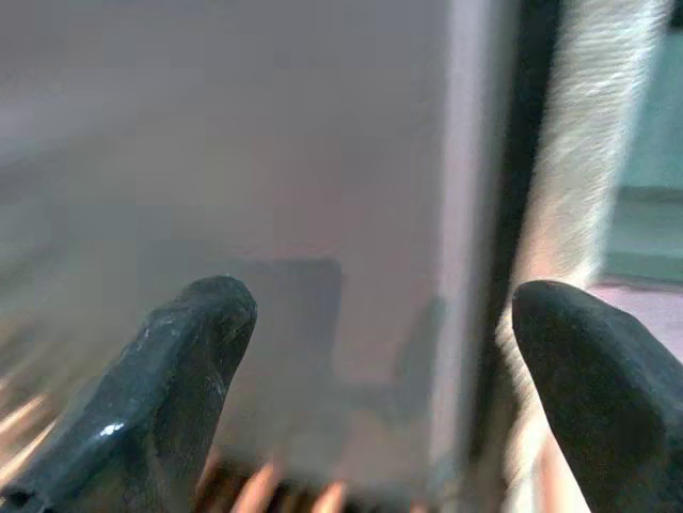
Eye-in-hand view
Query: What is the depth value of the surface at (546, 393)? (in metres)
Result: The camera is 0.086 m from the surface at (546, 393).
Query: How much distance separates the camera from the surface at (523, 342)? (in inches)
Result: The depth is 3.8 in.
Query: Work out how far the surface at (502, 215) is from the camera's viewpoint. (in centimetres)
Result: Around 13.0 cm.
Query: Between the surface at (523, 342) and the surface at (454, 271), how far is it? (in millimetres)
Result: Around 50 mm, point to point.
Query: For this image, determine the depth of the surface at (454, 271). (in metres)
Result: Around 0.144 m.
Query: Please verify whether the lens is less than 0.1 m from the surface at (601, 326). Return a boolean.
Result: true
